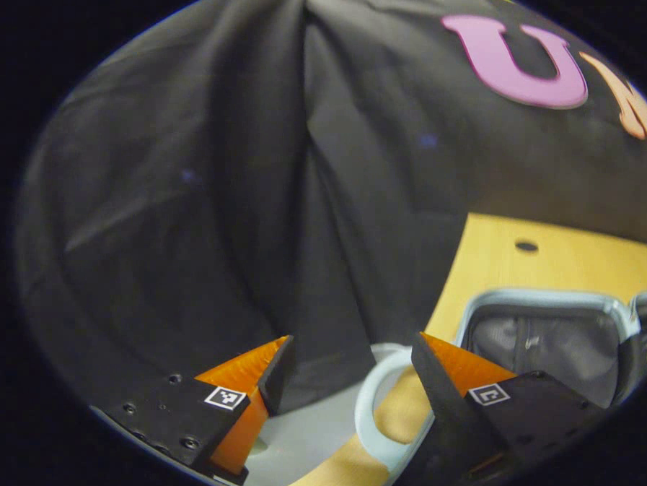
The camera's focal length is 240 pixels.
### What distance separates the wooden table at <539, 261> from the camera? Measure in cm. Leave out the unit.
31.2

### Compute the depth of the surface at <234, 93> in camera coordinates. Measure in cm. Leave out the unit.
35.7

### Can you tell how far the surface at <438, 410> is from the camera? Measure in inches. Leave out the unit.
2.5

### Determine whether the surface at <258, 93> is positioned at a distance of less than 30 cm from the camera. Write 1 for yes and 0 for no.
0

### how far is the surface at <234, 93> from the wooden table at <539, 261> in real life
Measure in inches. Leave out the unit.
29.2

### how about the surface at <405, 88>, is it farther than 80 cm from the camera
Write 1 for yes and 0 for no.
0

